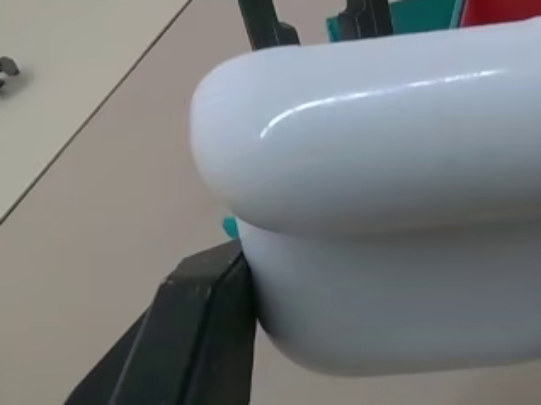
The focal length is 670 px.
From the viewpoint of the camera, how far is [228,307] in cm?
8.3

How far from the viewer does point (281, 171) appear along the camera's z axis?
0.069 meters

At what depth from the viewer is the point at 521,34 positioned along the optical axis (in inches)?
2.66

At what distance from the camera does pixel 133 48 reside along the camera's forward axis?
1.628ft

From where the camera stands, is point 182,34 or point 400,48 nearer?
point 400,48

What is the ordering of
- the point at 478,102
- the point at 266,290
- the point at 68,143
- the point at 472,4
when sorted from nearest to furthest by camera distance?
the point at 478,102, the point at 266,290, the point at 472,4, the point at 68,143

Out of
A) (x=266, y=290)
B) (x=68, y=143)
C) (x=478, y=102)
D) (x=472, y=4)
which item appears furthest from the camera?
(x=68, y=143)

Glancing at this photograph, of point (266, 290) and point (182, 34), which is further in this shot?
point (182, 34)

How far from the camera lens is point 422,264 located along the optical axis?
8.2 cm

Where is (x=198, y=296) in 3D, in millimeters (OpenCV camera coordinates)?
(-8, 11, 79)

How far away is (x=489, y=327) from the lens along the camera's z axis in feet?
0.276

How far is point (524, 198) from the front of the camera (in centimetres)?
6.7

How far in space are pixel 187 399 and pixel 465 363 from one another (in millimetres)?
41

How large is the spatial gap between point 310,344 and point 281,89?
3.7cm

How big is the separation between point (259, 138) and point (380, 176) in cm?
1.3

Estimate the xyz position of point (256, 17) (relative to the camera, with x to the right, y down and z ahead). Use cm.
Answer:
(-0.4, -6.1, 22.6)

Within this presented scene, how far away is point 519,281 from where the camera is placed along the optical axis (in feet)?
0.264

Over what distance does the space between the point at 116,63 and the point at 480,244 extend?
437 mm

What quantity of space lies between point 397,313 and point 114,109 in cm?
36.7

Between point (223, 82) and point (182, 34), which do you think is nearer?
point (223, 82)

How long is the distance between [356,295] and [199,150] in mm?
28

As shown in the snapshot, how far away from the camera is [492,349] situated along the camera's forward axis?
8.6 cm

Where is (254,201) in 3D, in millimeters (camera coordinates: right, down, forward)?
(-2, 0, 71)
